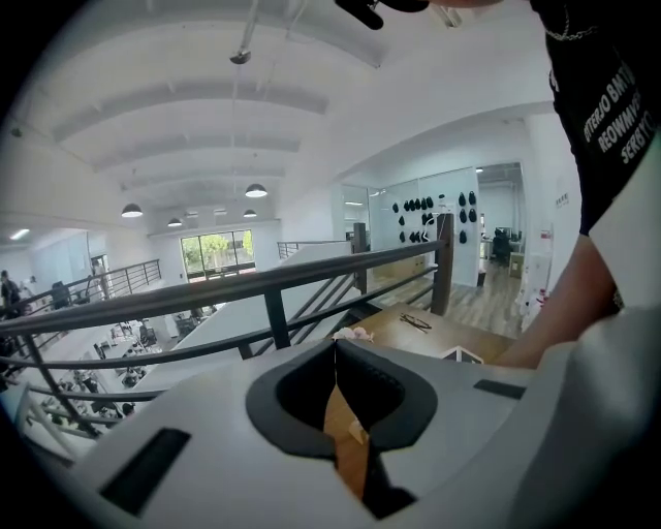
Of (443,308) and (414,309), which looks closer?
(414,309)

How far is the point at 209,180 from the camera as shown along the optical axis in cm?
390.6

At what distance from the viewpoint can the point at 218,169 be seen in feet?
12.112

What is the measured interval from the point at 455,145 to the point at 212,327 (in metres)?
4.391

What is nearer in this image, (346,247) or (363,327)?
(363,327)

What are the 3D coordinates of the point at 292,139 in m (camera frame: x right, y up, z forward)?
(-1.046, 3.248, 3.393)

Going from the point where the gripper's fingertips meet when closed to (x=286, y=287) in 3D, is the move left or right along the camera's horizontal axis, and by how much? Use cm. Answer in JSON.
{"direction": "left", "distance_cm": 17.5}

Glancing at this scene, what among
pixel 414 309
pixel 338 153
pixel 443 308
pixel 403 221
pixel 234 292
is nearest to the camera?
pixel 234 292

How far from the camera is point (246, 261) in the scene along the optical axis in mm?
6014

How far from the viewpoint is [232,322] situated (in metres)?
1.755

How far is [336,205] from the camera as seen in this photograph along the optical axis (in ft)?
11.190

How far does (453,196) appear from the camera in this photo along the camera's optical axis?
8.390 ft

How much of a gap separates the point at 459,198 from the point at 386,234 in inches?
79.79

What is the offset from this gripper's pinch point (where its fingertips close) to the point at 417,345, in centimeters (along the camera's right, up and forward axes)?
(28.8, -23.3, 35.9)

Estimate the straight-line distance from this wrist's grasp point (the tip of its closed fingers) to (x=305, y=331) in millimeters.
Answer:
2315

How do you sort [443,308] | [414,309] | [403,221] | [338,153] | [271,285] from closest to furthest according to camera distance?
1. [271,285]
2. [414,309]
3. [443,308]
4. [338,153]
5. [403,221]

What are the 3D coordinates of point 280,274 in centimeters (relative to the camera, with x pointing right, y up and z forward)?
(-18.2, -3.7, 52.6)

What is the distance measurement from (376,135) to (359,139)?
1.113ft

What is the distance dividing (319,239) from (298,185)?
5.464 feet

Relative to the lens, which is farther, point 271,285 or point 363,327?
point 363,327

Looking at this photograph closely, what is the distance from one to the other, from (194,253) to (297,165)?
5.259m

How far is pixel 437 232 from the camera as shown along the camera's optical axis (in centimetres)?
138.1

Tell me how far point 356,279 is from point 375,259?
1.930m

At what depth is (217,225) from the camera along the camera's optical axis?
15.788 ft

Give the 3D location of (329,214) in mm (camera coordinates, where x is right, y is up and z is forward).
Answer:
(-63, 1107, 3396)

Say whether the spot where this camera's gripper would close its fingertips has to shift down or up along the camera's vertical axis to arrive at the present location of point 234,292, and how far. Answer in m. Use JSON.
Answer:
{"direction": "down", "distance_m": 0.040}

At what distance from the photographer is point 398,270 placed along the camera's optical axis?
363.4cm
